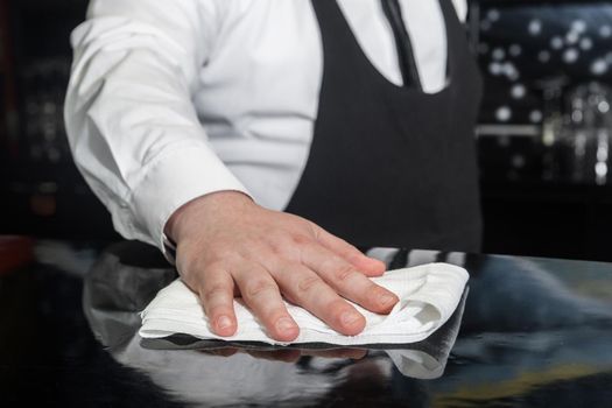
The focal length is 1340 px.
farther from lens, the folded cloth or the shirt cuff - The shirt cuff.
length (the folded cloth) - 21.1 cm.
